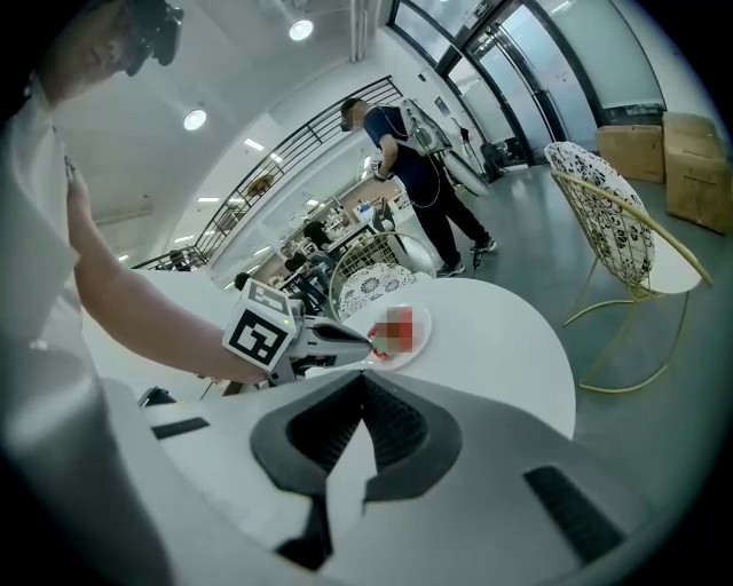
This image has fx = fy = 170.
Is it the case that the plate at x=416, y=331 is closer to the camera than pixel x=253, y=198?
Yes.

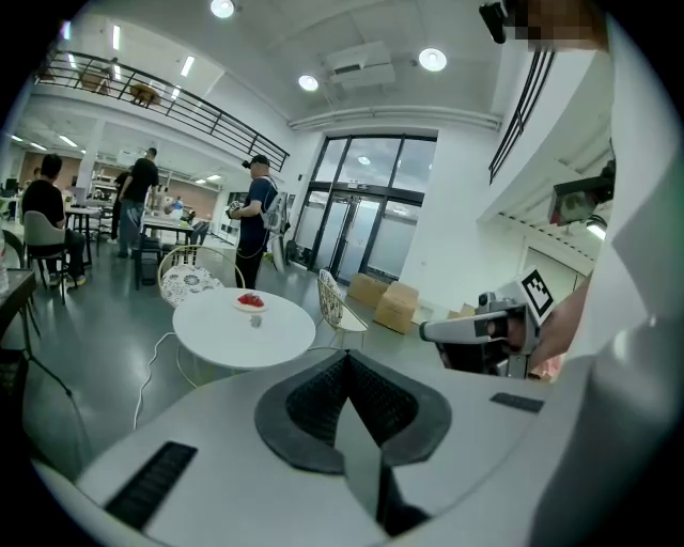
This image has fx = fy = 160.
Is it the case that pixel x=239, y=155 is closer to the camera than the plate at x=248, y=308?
No.

